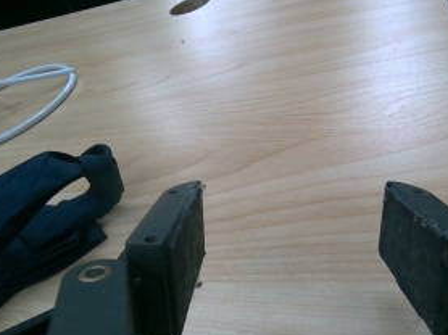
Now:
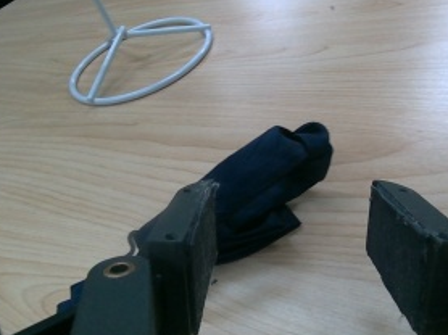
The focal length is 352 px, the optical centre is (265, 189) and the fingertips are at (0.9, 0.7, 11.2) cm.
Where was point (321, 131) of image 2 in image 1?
[106, 152]
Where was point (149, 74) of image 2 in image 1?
[11, 121]
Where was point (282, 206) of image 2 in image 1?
[91, 223]
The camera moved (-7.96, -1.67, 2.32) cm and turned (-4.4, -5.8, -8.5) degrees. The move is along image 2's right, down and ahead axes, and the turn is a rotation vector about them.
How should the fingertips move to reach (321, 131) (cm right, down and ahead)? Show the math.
In image 1: (106, 152)
Lens distortion: small
Corrected for the turn = (106, 152) rotated by (4.4, 5.8, 8.5) degrees = (154, 106)
Disparity in x = 154 - 321 = -167 px
Pixels from centre = 154 - 265 = -111 px
Depth = (focal length * move right - pixels from centre * move ahead) / disparity = (352 * (-7.96) - (-111) * 2.32) / (-167) = (-2801.92 - (-257.52)) / (-167) = -2544.4 / (-167) = 15.2 cm
Right of the camera = (x - centre x) * depth / focal length = (321 - 265) * 15.2 / 352 = 2.4 cm
Down from the camera = (y - centre y) * depth / focal length = (131 - 189) * 15.2 / 352 = -2.5 cm
Offset = (right, down, depth) - fingertips = (2.4, -2.5, 15.2) - (0.9, 0.7, 11.2) = (1.5, -3.2, 4.0) cm
Between the fingers? no
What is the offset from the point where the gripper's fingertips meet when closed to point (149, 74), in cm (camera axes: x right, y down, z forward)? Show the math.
In image 1: (11, 121)
Lens distortion: small
Corrected for the turn = (11, 121) rotated by (4.4, 5.8, 8.5) degrees = (71, 65)
Disparity in x = 71 - 149 = -78 px
Pixels from centre = 71 - 265 = -194 px
Depth = (focal length * move right - pixels from centre * move ahead) / disparity = (352 * (-7.96) - (-194) * 2.32) / (-78) = (-2801.92 - (-450.08)) / (-78) = -2351.84 / (-78) = 30.2 cm
Right of the camera = (x - centre x) * depth / focal length = (149 - 265) * 30.2 / 352 = -10.0 cm
Down from the camera = (y - centre y) * depth / focal length = (74 - 189) * 30.2 / 352 = -9.9 cm
Offset = (right, down, depth) - fingertips = (-10.0, -9.9, 30.2) - (0.9, 0.7, 11.2) = (-10.9, -10.6, 19.0) cm
Between the fingers? no
